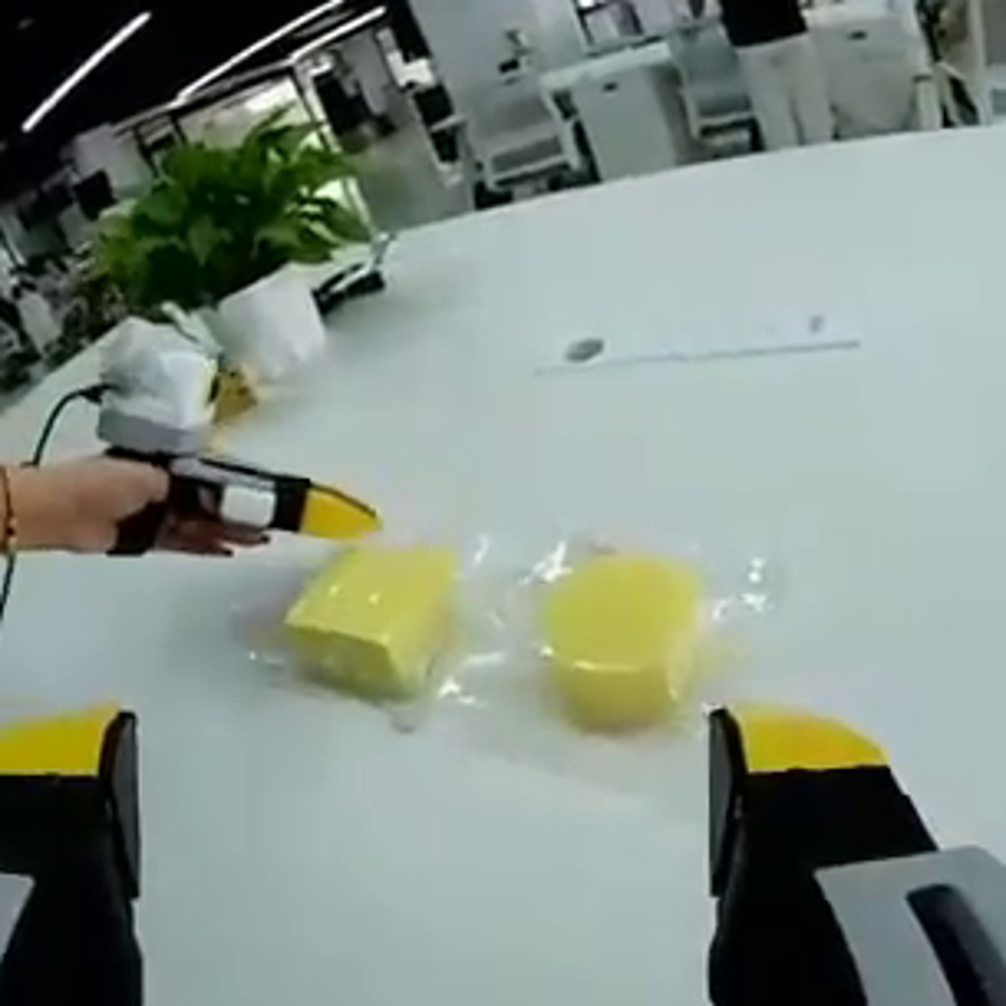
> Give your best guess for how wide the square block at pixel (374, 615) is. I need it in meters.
0.103m
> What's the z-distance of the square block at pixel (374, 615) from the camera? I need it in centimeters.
37.4cm
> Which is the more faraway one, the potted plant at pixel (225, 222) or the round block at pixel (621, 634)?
the potted plant
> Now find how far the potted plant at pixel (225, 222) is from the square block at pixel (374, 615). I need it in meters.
0.602m
